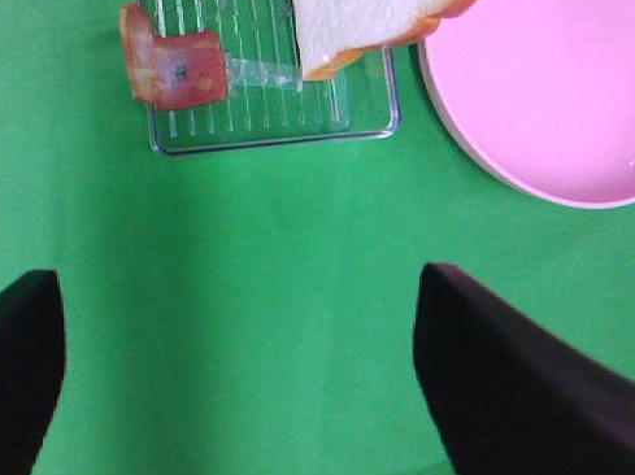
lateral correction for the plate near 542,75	right
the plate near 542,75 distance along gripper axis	30.3cm
